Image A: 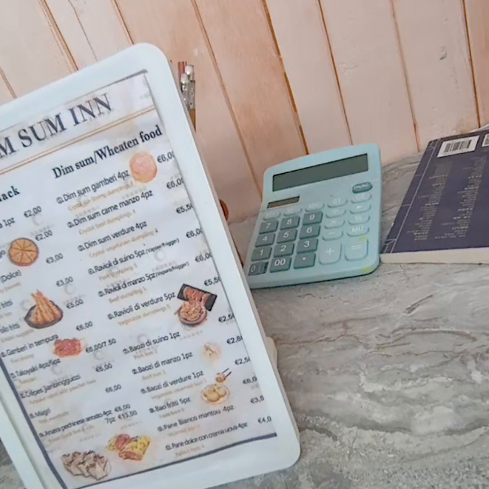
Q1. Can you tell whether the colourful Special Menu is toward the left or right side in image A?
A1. left

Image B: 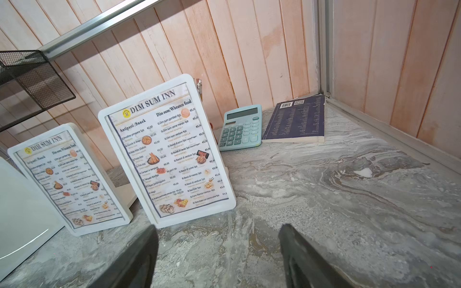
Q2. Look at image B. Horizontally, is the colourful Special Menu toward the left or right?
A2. left

